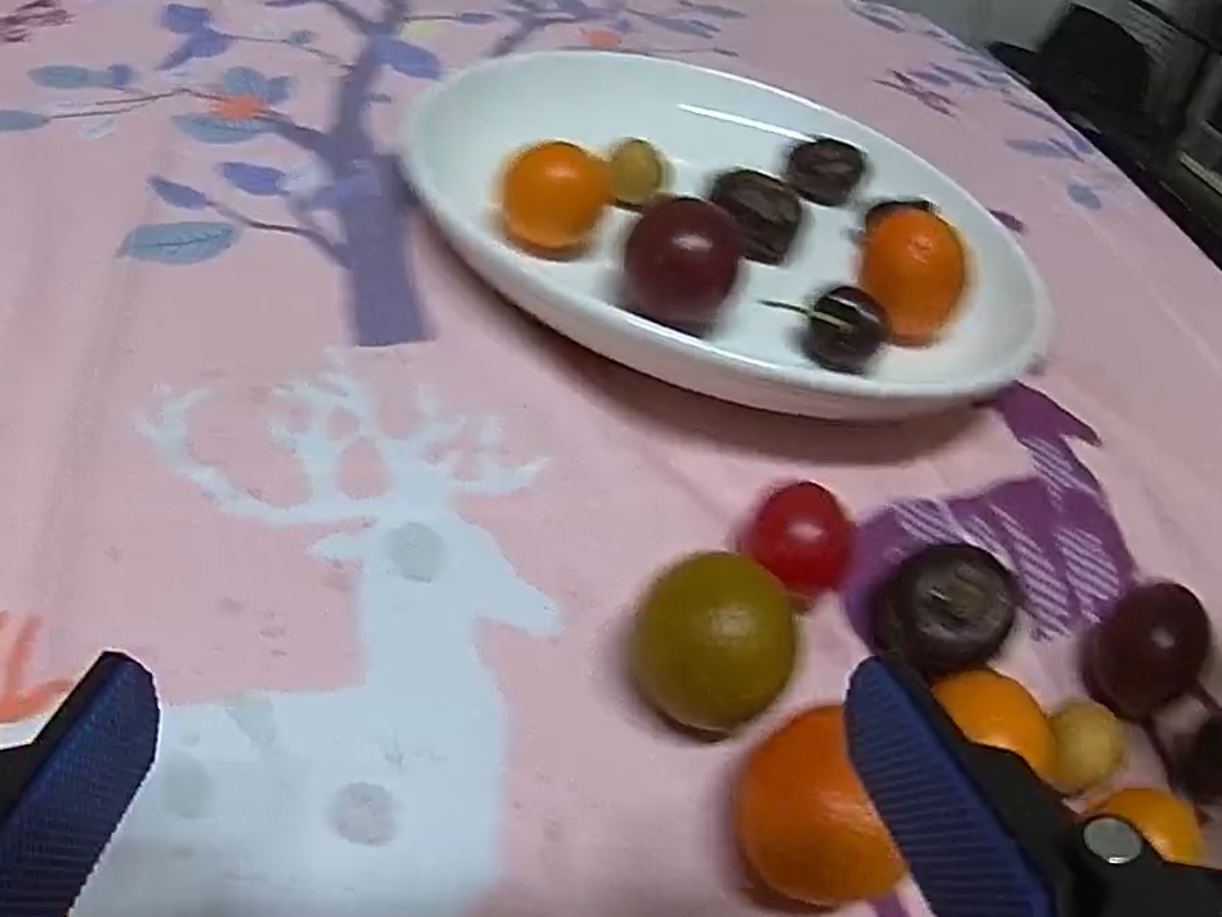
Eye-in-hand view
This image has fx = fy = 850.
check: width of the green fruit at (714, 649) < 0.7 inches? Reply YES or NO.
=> NO
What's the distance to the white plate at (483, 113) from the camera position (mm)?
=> approx. 339 millimeters
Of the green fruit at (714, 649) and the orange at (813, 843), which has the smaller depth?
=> the orange
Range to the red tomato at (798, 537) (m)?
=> approx. 0.194 meters
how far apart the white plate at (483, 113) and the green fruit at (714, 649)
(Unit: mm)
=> approx. 255 millimeters
